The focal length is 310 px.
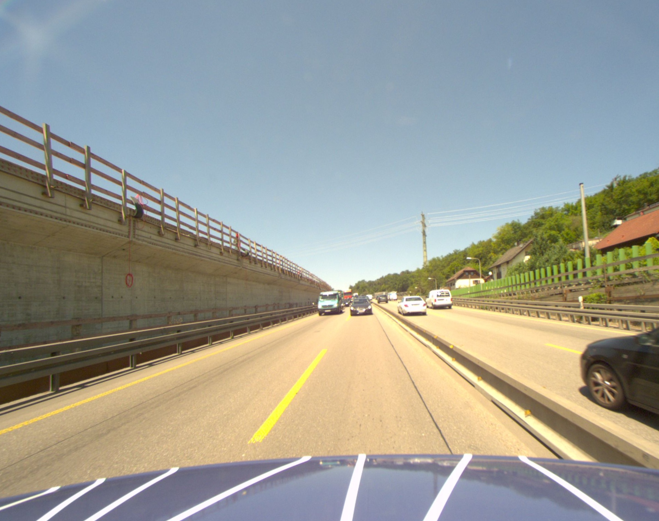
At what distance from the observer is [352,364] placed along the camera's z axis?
7.42m

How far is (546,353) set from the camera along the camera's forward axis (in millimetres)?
7696

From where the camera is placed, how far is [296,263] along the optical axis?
128 ft

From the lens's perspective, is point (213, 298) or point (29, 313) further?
point (213, 298)

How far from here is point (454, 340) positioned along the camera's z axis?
1054 centimetres

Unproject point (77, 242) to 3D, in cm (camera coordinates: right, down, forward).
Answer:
(-753, -45, 1053)

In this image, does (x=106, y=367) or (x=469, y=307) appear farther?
(x=469, y=307)

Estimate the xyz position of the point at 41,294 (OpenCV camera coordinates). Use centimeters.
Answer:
(-814, 106, 988)

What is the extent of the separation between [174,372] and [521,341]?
1034 cm

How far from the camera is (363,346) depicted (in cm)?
1004

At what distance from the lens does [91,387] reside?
7065mm

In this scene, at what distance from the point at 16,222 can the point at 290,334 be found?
9.70m

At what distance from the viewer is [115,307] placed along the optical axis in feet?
40.5

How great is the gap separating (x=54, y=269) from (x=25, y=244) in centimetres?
111

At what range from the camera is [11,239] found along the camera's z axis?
9.05 metres

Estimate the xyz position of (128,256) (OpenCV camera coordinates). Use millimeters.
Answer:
(-7448, -36, 12826)

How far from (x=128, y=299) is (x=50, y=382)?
7.74 m

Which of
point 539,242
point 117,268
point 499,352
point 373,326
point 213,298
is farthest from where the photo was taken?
point 539,242

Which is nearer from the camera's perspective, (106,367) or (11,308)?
(106,367)

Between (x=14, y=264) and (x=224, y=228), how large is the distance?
35.1 feet

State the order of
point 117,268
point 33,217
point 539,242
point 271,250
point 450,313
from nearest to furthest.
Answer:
1. point 33,217
2. point 117,268
3. point 450,313
4. point 271,250
5. point 539,242

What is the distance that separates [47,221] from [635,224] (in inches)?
2089

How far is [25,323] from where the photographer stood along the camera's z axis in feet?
30.6
